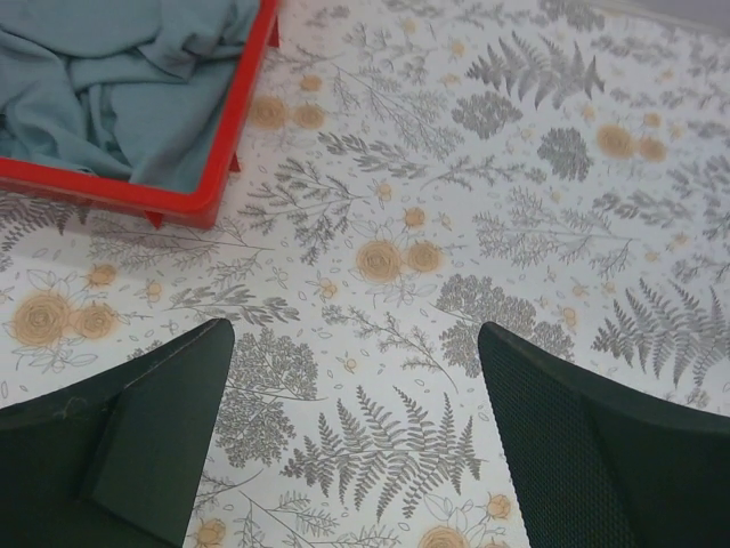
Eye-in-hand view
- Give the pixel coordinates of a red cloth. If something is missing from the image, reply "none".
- none
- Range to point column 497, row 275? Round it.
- roughly 0.41 metres
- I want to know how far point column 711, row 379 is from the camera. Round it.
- roughly 0.40 metres
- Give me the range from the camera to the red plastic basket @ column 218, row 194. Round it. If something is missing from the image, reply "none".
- roughly 0.32 metres
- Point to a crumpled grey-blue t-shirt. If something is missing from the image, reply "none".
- column 115, row 80
